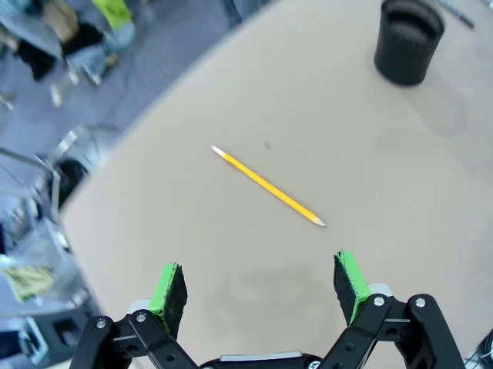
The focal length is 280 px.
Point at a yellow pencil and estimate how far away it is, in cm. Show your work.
Pixel: (226, 157)
Edge pixels: (211, 146), (324, 225)
Size in pixels = √((324 - 211)² + (225 - 146)²) = 138 px
Physical size ≈ 18.1 cm
Distance from the camera = focal length × physical size / size in pixels = 280 × 18.1 / 138 = 36.7 cm
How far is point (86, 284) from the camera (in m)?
1.47
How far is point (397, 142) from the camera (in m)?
0.31
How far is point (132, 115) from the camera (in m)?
1.62
